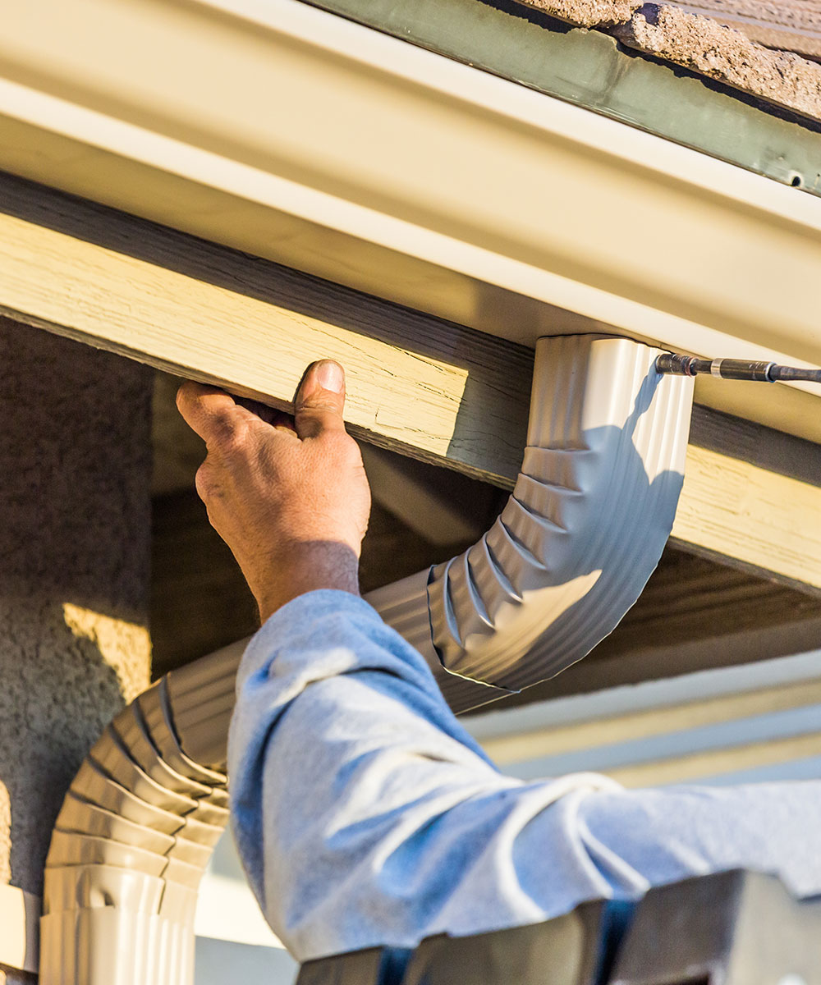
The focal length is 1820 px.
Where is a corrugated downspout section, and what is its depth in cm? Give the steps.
Location: (559, 525)
Endpoints: (452, 705), (657, 350)
Size in the image = sqrt((657 - 452)**2 + (705 - 350)**2) = 410 px
True size ~ 25.0 cm
Depth = focal length * true size / size in the image = 1820 * 25.0 / 410 = 111.0 cm
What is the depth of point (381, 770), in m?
0.822
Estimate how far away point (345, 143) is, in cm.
101.0
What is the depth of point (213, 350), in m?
1.084
